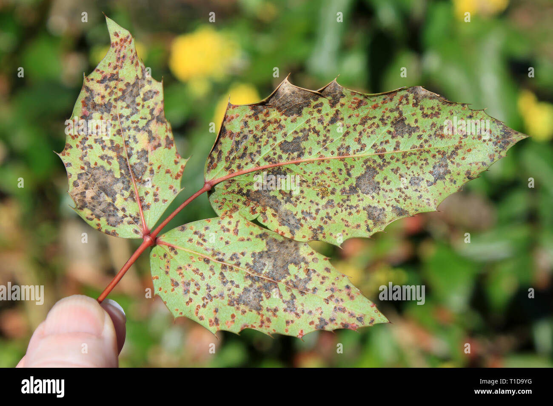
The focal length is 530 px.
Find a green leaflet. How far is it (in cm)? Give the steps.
Pixel: (346, 159)
Edge pixels: (205, 172), (523, 137)
Apparent size = sqrt((523 - 205)^2 + (172 - 137)^2) = 320 px
True size: about 6.8 cm
Distance = focal length * true size / apparent size = 530 * 6.8 / 320 = 11.3 cm
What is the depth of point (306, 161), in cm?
11.5
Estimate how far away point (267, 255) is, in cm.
11.4
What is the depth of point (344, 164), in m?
0.113
